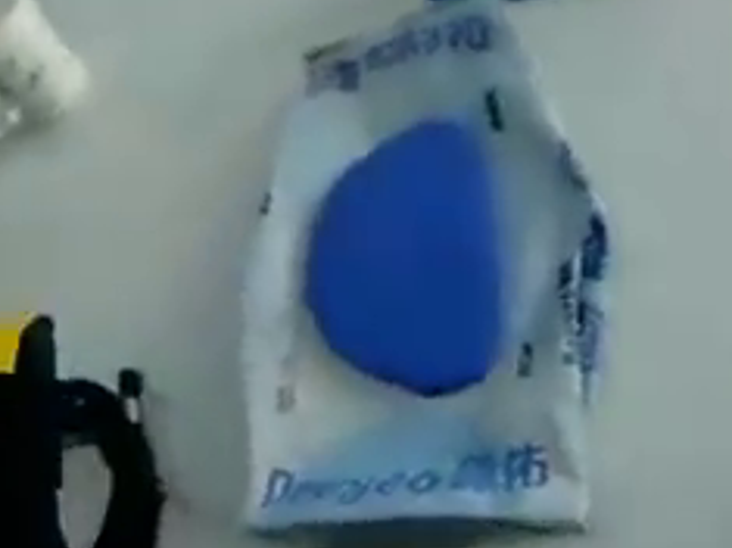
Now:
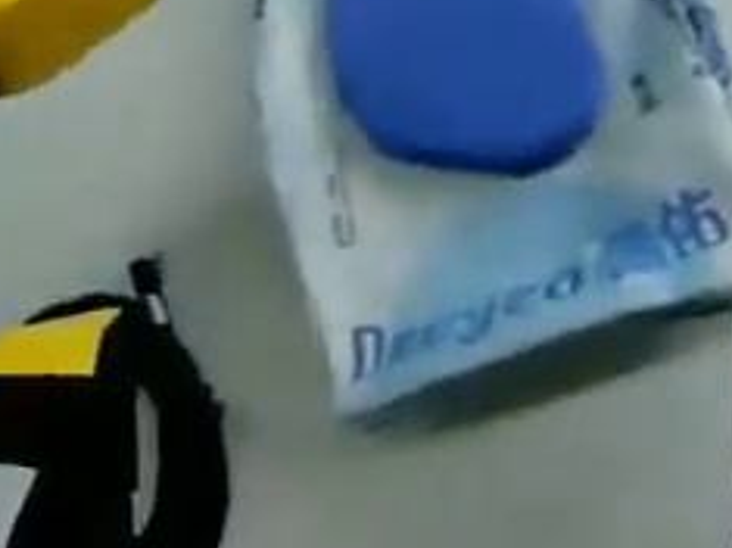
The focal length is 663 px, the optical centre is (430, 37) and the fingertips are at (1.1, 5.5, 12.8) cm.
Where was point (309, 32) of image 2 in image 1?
[296, 239]
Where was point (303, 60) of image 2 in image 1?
[286, 260]
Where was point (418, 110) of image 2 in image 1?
[361, 327]
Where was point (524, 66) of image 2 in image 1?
[445, 316]
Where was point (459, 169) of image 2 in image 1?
[380, 379]
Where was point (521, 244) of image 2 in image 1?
[405, 445]
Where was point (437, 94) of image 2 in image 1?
[377, 319]
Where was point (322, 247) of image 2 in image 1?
[265, 407]
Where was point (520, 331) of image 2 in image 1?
[381, 506]
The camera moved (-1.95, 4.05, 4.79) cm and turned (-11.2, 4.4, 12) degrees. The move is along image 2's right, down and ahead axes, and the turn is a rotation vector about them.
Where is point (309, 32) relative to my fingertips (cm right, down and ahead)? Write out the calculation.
In image 1: (296, 239)
Lens distortion: too large to triangulate
Depth by eye ≈ 19.9 cm
Right of the camera = (x − centre x) × depth / focal length = (309 − 430) × 19.9 / 663 = -3.6 cm
Down from the camera = (y − centre y) × depth / focal length = (32 − 37) × 19.9 / 663 = -0.2 cm
From the fingertips = (right, down, depth) − fingertips = (-3.6, -0.2, 19.9) − (1.1, 5.5, 12.8) = (-4.7, -5.7, 7.1) cm
Between the fingers? no
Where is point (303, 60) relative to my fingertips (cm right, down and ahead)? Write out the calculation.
In image 1: (286, 260)
Lens distortion: too large to triangulate
Depth by eye ≈ 19.4 cm
Right of the camera = (x − centre x) × depth / focal length = (303 − 430) × 19.4 / 663 = -3.7 cm
Down from the camera = (y − centre y) × depth / focal length = (60 − 37) × 19.4 / 663 = 0.7 cm
From the fingertips = (right, down, depth) − fingertips = (-3.7, 0.7, 19.4) − (1.1, 5.5, 12.8) = (-4.8, -4.8, 6.6) cm
Between the fingers? no
